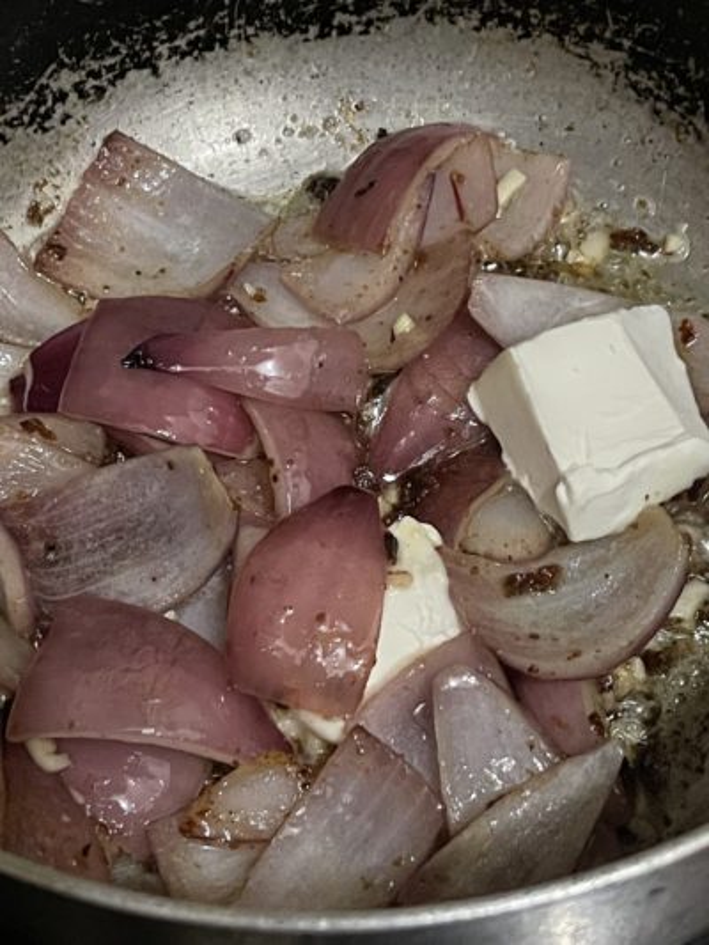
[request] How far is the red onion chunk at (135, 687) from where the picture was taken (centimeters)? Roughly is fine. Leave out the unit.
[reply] 39
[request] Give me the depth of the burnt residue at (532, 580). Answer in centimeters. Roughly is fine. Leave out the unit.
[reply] 41
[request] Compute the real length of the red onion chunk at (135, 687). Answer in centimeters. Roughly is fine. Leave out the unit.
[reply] 5
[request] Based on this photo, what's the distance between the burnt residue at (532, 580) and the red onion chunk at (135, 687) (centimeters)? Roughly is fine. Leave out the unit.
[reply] 8
